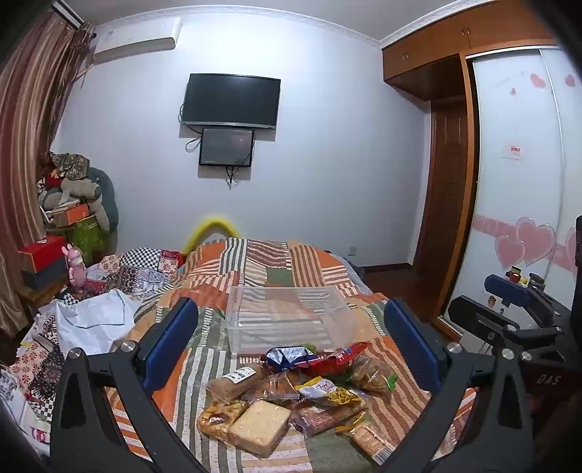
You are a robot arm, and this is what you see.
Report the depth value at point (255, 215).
178.9 cm.

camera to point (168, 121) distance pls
Looks like 137.7 cm.

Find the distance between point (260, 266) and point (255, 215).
Approximately 98.5 cm.

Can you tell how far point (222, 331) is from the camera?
The camera is 44.6 cm from point (222, 331).

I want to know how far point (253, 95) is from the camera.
144.5 cm, roughly.

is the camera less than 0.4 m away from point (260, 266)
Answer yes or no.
No

